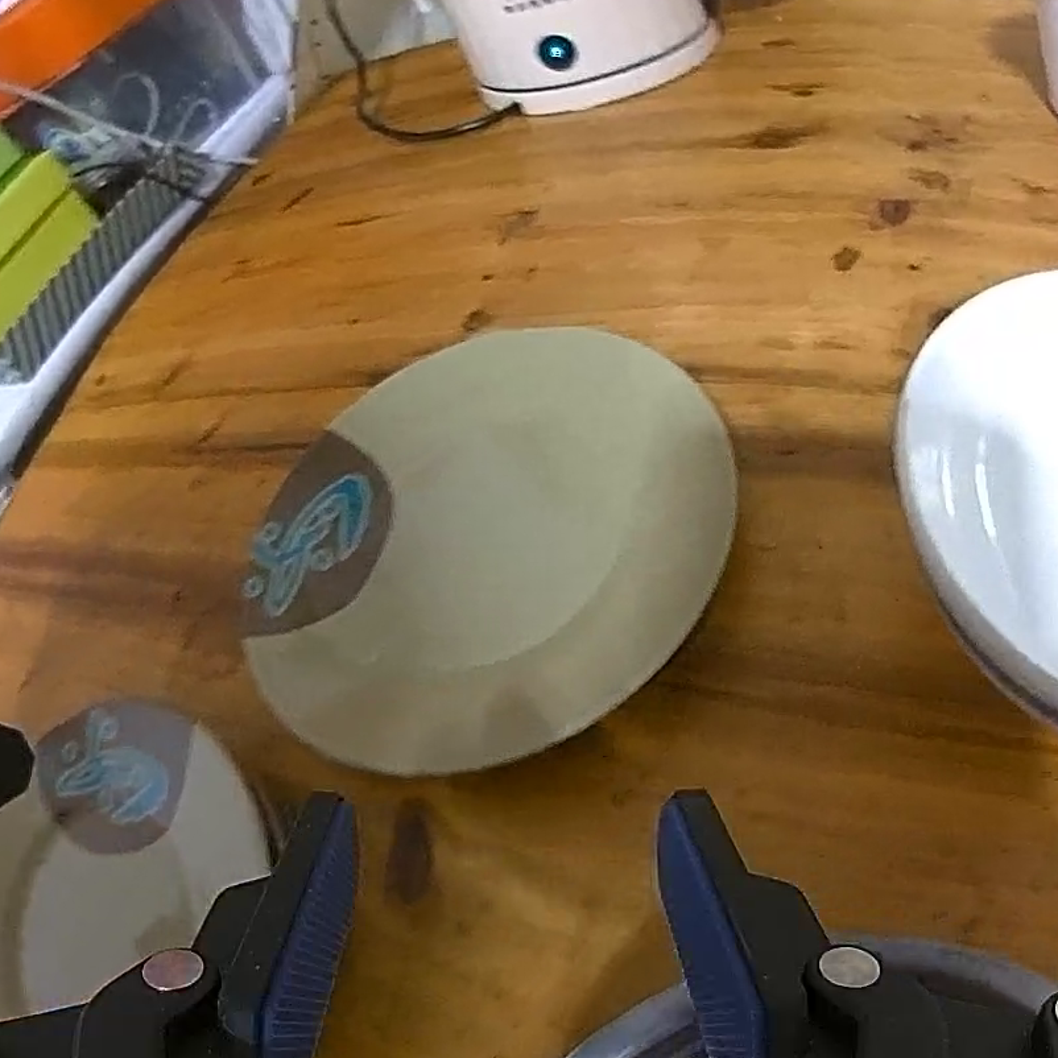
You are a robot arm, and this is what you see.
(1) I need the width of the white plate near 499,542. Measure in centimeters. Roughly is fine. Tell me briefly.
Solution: The white plate near 499,542 measures 15 cm across.
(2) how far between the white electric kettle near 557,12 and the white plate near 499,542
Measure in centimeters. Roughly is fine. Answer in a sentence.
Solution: As the crow flies, the white electric kettle near 557,12 to the white plate near 499,542 is 29 cm.
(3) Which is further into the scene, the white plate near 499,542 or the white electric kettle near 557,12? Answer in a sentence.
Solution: Measured from the camera, the farther of the white plate near 499,542 and the white electric kettle near 557,12 is the white electric kettle.
